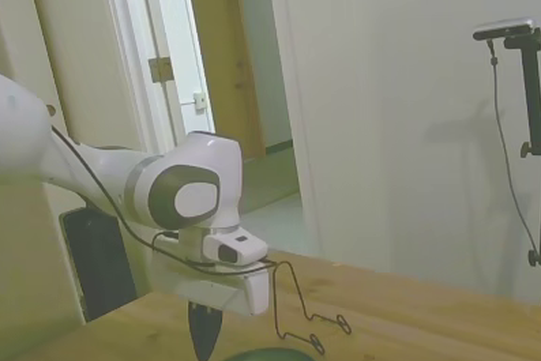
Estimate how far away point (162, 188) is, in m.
0.66
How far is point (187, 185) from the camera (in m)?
0.67
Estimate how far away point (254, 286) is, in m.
0.74
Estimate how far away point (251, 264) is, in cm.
75.1
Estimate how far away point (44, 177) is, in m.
0.65
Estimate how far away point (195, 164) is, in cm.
70.3
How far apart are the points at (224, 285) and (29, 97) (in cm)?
36.9
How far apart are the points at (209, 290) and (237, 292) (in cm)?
5.1
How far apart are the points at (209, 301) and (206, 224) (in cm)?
12.3
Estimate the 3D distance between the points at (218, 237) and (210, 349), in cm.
19.0
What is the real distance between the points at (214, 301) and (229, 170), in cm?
19.5
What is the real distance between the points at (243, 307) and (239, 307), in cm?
0.7
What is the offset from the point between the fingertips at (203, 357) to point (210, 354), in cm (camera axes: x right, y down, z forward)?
1.1, -0.5, -0.1
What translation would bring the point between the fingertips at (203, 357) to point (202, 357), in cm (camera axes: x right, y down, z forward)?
0.1, -0.4, -1.3
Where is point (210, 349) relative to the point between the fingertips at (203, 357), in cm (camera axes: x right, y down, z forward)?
1.2, -1.5, -0.7
